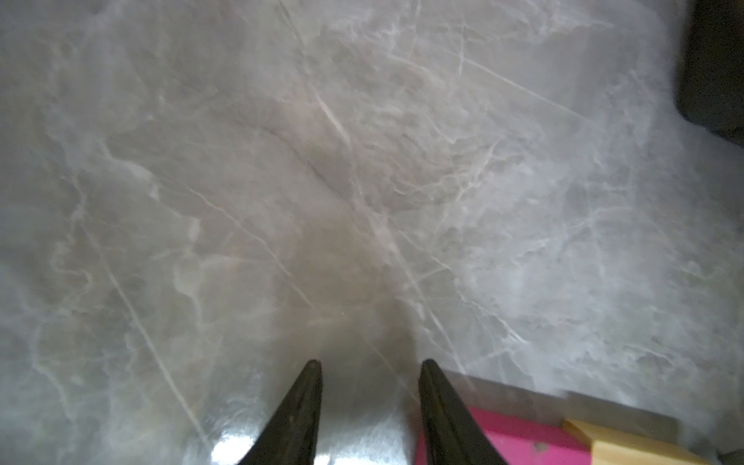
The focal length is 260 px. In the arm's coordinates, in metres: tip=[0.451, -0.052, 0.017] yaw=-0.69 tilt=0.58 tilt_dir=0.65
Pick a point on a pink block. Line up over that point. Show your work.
Pink block: pixel (528, 443)
Where the gripper would land: (368, 370)
Error right in the picture ≈ 0.055 m
Error up in the picture ≈ -0.022 m
Picture right, in the arm's axes = (cos(yaw), sin(yaw)) = (cos(-0.69), sin(-0.69)) = (0.771, -0.637)
Picture up, in the arm's axes = (-sin(yaw), cos(yaw)) = (0.637, 0.771)
Move = error right × picture right + error up × picture up = 0.055 × (0.771, -0.637) + (-0.022) × (0.637, 0.771) = (0.028, -0.052) m
Target = tip + move = (0.451, -0.052) + (0.028, -0.052) = (0.479, -0.104) m
Distance to move = √(0.028² + (-0.052)²) = 0.059 m
Lined up to begin with (within 0.02 m)? 0.059 ≥ 0.02, so no
